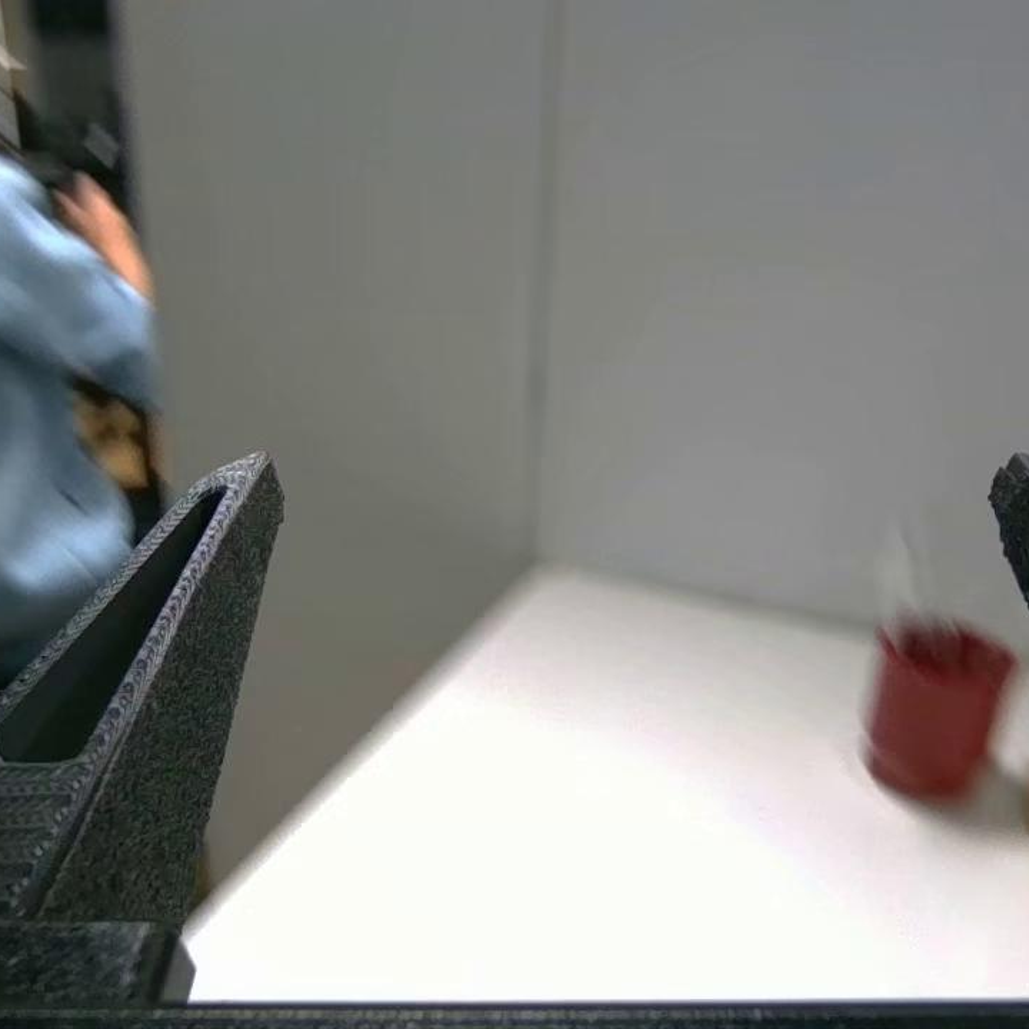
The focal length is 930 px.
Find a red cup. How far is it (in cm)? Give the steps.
Position in the image: (935, 705)
Edges: (902, 793), (956, 624)
Size in pixels = √((956 - 902)² + (793 - 624)²) = 177 px
Actual size ≈ 11.1 cm
Distance from the camera = focal length · actual size / size in pixels = 930 · 11.1 / 177 = 58.3 cm
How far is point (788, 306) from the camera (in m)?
0.693
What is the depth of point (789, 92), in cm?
64.0
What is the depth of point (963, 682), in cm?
51.9
